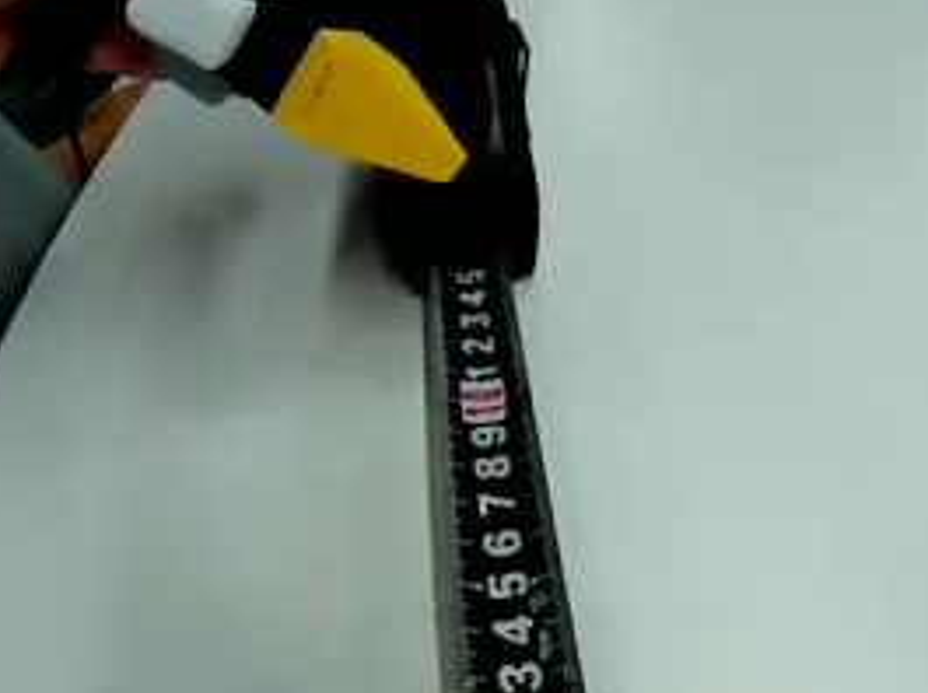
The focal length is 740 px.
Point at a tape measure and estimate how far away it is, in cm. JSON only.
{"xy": [506, 610], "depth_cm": 13.5}
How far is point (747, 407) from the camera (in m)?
0.186
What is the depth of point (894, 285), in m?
0.210
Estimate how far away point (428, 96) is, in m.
0.180
